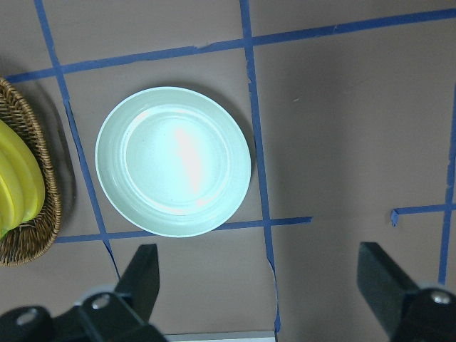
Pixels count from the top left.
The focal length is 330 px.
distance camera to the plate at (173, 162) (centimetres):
43.3
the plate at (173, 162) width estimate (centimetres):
19.7
